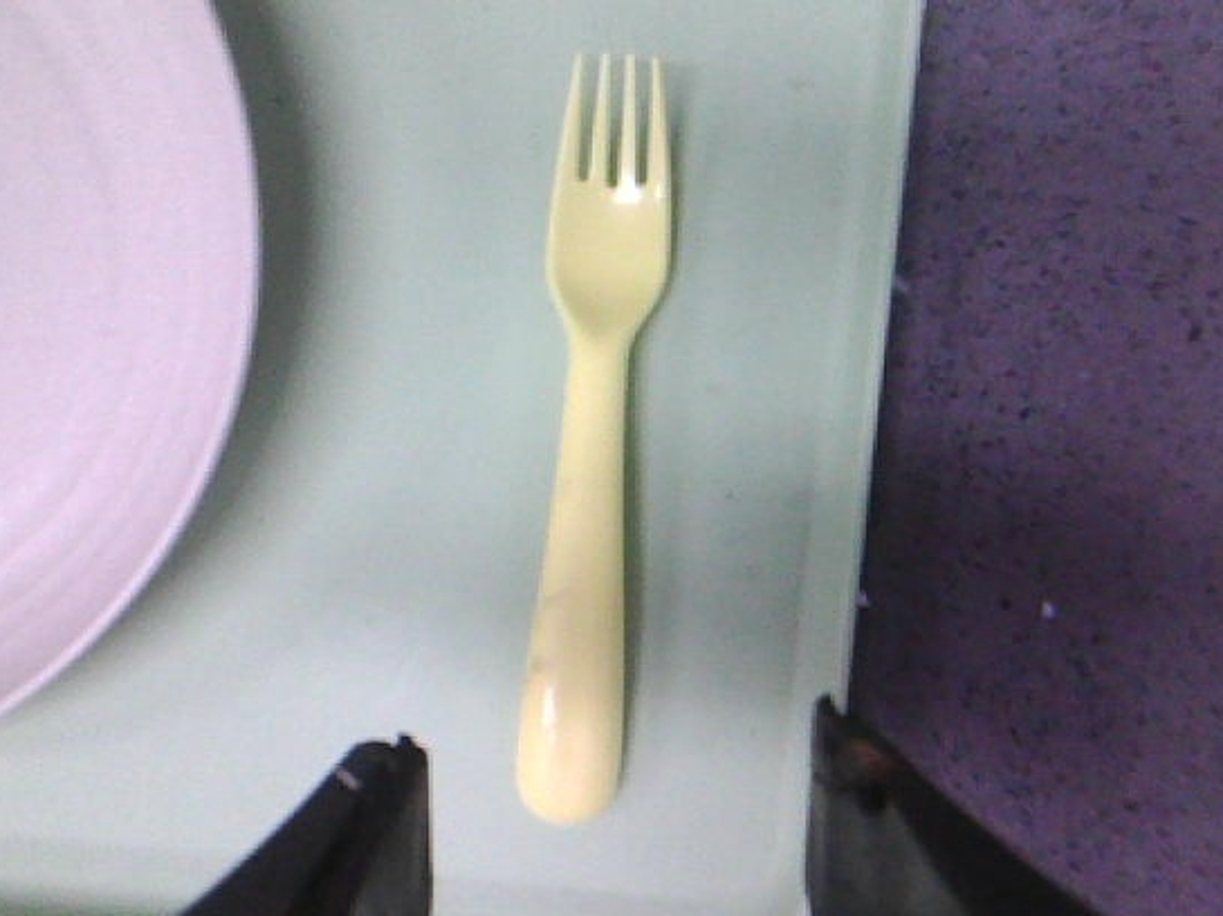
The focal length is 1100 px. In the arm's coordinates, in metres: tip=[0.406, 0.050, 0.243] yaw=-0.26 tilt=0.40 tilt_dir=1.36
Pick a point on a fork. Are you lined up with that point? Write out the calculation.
Fork: at (607, 263)
Where the gripper would land: (627, 687)
Offset right in the picture ≈ -0.002 m
Offset up in the picture ≈ 0.089 m
Picture right, in the arm's axes = (cos(yaw), sin(yaw)) = (cos(-0.26), sin(-0.26)) = (0.966, -0.257)
Picture up, in the arm's axes = (-sin(yaw), cos(yaw)) = (0.257, 0.966)
Move = offset right * picture right + offset up * picture up = -0.002 * (0.966, -0.257) + 0.089 * (0.257, 0.966) = (0.021, 0.086) m
Goal = tip + move = (0.406, 0.050) + (0.021, 0.086) = (0.427, 0.136) m
Distance to move = sqrt(0.021^2 + 0.086^2) = 0.089 m
Lined up (within 0.02 m)? 0.089 >= 0.02, so no
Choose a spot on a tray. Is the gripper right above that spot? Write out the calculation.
Tray: at (342, 596)
Where the gripper would land: (627, 687)
Offset right in the picture ≈ -0.060 m
Offset up in the picture ≈ 0.021 m
Picture right, in the arm's axes = (cos(yaw), sin(yaw)) = (cos(-0.26), sin(-0.26)) = (0.966, -0.257)
Picture up, in the arm's axes = (-sin(yaw), cos(yaw)) = (0.257, 0.966)
Move = offset right * picture right + offset up * picture up = -0.060 * (0.966, -0.257) + 0.021 * (0.257, 0.966) = (-0.053, 0.036) m
Goal = tip + move = (0.406, 0.050) + (-0.053, 0.036) = (0.353, 0.086) m
Distance to move = sqrt((-0.053)^2 + 0.036^2) = 0.064 m
Lined up (within 0.02 m)? 0.064 >= 0.02, so no
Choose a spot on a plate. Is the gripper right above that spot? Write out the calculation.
Plate: at (68, 169)
Where the gripper would land: (627, 687)
Offset right in the picture ≈ -0.114 m
Offset up in the picture ≈ 0.113 m
Picture right, in the arm's axes = (cos(yaw), sin(yaw)) = (cos(-0.26), sin(-0.26)) = (0.966, -0.257)
Picture up, in the arm's axes = (-sin(yaw), cos(yaw)) = (0.257, 0.966)
Move = offset right * picture right + offset up * picture up = -0.114 * (0.966, -0.257) + 0.113 * (0.257, 0.966) = (-0.081, 0.138) m
Goal = tip + move = (0.406, 0.050) + (-0.081, 0.138) = (0.325, 0.188) m
Distance to move = sqrt((-0.081)^2 + 0.138^2) = 0.160 m
Lined up (within 0.02 m)? 0.160 >= 0.02, so no
